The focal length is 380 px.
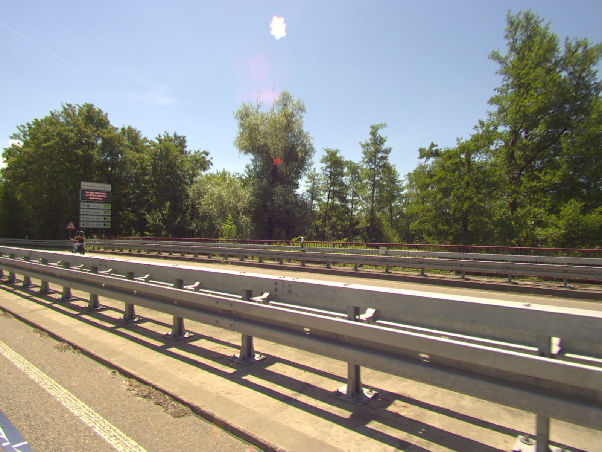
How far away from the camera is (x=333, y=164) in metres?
39.5

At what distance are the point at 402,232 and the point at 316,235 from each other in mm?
14205

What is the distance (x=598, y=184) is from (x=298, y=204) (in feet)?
66.9

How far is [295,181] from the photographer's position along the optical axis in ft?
113

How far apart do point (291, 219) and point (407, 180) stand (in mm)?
23117

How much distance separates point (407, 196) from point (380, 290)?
37.5 meters

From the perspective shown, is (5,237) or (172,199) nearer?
(172,199)

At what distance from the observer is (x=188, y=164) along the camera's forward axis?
40185 mm

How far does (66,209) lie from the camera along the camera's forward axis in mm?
37685

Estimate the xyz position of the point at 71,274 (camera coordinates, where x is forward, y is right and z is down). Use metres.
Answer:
(7.45, -4.66, 0.95)

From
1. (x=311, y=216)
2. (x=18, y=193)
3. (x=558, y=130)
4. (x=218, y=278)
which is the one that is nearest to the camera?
(x=218, y=278)

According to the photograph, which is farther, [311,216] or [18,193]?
[18,193]

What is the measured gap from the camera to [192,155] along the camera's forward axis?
129ft

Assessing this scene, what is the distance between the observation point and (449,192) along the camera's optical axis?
84.8 ft

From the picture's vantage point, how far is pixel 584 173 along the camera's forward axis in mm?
22555

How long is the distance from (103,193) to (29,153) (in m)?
9.41

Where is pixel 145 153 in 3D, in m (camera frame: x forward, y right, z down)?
(45.04, -18.97, -8.51)

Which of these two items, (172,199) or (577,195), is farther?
(172,199)

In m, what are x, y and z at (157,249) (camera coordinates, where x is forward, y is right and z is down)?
(23.59, -9.18, 1.44)

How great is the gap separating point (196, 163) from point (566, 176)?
30.9m

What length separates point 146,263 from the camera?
2099 cm

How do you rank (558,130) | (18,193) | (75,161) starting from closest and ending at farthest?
(558,130)
(75,161)
(18,193)

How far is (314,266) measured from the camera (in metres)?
17.1
